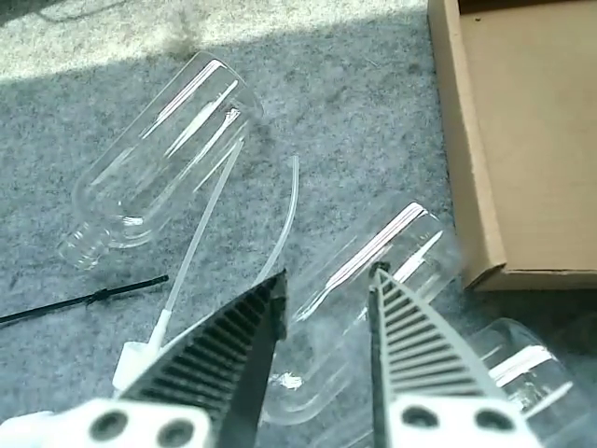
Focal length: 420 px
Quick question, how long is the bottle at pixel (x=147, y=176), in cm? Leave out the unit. 12.9
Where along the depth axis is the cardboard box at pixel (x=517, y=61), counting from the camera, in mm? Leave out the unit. 200
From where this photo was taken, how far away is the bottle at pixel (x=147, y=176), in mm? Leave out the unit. 218
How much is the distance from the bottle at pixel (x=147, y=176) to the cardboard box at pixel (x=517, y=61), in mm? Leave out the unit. 190
